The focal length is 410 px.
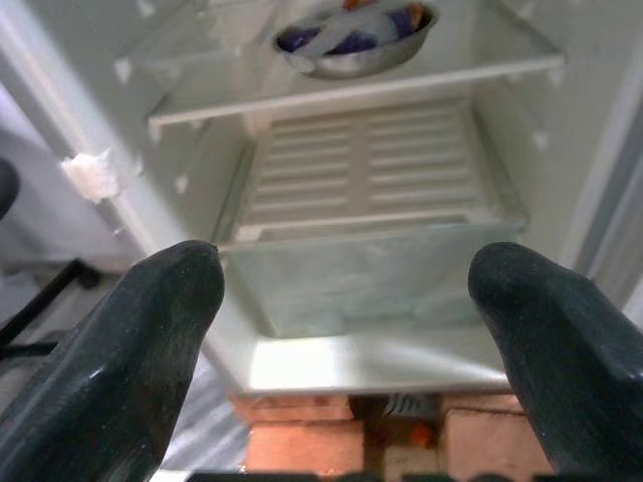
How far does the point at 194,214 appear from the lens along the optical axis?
18.90 inches

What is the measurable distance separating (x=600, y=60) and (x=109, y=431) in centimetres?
37.3

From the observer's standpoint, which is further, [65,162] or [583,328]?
[65,162]

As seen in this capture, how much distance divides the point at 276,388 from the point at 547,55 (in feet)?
1.80

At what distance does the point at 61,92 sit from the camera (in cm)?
30.4

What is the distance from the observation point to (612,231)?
313mm

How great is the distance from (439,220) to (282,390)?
354 mm

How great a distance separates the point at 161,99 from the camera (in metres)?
0.42

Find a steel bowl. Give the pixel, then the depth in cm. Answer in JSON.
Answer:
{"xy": [354, 35], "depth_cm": 41.1}

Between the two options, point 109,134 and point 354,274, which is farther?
point 354,274

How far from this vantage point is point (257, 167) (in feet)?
2.01

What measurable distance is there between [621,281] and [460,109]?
41.3 centimetres

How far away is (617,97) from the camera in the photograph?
288 millimetres

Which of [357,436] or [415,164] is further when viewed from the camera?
[357,436]

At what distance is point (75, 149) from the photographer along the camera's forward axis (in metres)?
0.33

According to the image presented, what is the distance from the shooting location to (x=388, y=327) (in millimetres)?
651

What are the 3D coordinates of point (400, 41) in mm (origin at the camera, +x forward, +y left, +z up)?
(379, -72, 185)

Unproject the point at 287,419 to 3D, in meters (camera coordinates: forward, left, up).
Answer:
(0.745, 0.064, -0.329)
